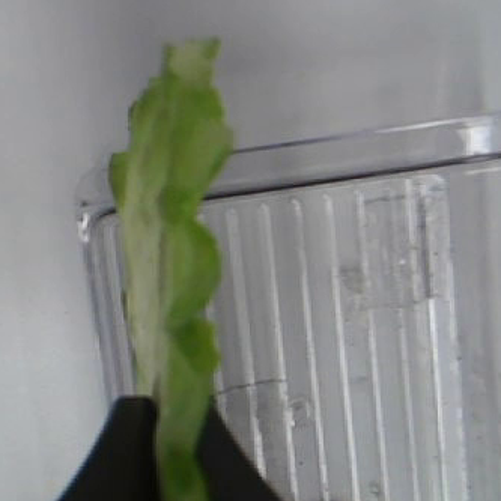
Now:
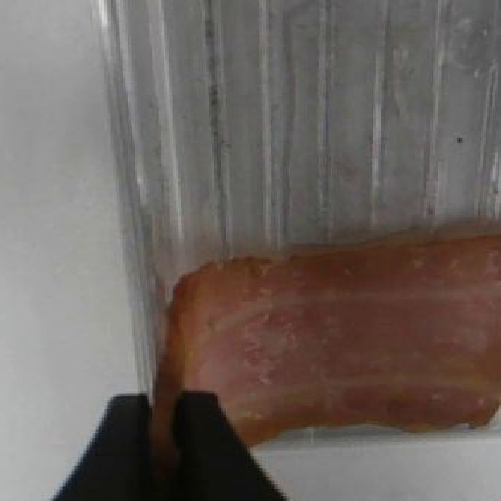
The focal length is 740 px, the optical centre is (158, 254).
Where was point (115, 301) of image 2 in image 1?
out of view
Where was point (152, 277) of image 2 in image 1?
out of view
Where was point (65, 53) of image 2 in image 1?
[83, 428]
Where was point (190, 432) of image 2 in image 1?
on the gripper
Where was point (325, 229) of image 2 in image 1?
out of view
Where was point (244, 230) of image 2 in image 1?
out of view
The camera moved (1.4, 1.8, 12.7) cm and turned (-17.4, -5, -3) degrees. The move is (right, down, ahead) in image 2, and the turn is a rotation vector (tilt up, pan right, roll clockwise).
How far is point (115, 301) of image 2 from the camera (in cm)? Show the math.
Match in image 1: out of view, so can't triangulate
Depth ≈ 16.8 cm
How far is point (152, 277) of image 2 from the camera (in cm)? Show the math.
Match in image 1: out of view, so can't triangulate
Depth ≈ 16.5 cm
